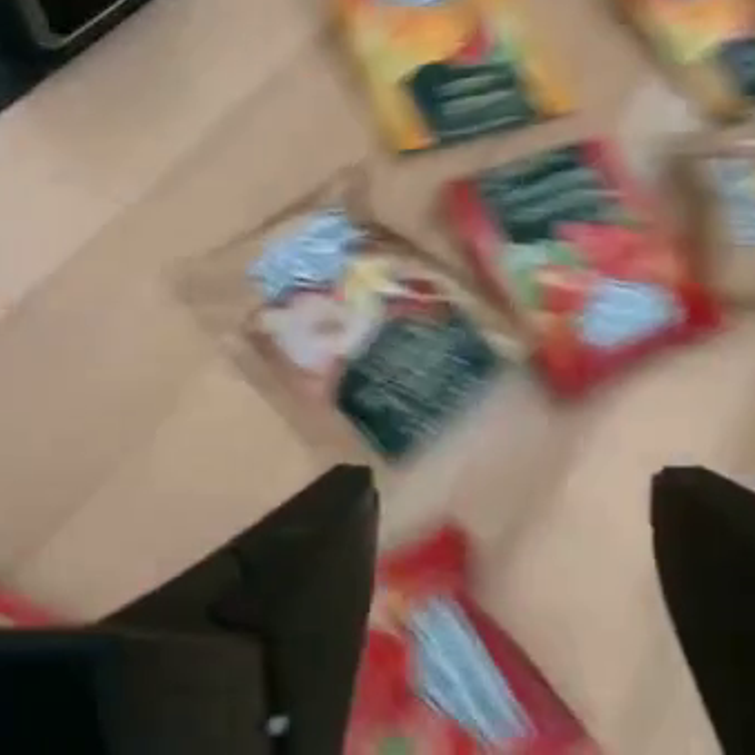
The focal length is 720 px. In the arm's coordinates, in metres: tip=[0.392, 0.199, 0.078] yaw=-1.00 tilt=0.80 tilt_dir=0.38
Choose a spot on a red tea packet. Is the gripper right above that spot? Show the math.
Red tea packet: pixel (453, 667)
Where the gripper would land: (435, 548)
Error right in the image ≈ 0.004 m
Error up in the image ≈ -0.025 m
Image right, in the arm's axes = (cos(yaw), sin(yaw)) = (cos(-1.00), sin(-1.00)) = (0.540, -0.841)
Image up, in the arm's axes = (-sin(yaw), cos(yaw)) = (0.841, 0.540)
Move = error right × image right + error up × image up = 0.004 × (0.540, -0.841) + (-0.025) × (0.841, 0.540) = (-0.019, -0.017) m
Goal = tip + move = (0.392, 0.199) + (-0.019, -0.017) = (0.373, 0.182) m
Length of the move = √((-0.019)² + (-0.017)²) = 0.025 m
Lined up (within 0.02 m)? 0.025 ≥ 0.02, so no
